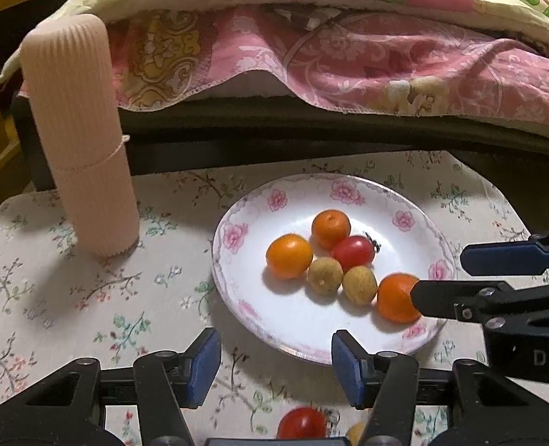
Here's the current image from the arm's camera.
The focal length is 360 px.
What's the depth to the spot at pixel 93,146?
A) 8.5 inches
B) 13.4 inches
Answer: A)
Is the spot at pixel 34,234 or is the spot at pixel 509,371 the farther one from the camera?
A) the spot at pixel 509,371
B) the spot at pixel 34,234
Answer: B)
Estimate how far from the lens the spot at pixel 20,50 is.
A) 6.3 inches
B) 3.8 inches
Answer: A)
Estimate depth: the spot at pixel 321,304.
A) 34.2 inches
B) 18.6 inches
C) 62.7 inches
D) 10.2 inches
Answer: D)
What depth does the camera see the spot at pixel 546,103 at?
A) 12.8 inches
B) 7.3 inches
Answer: A)
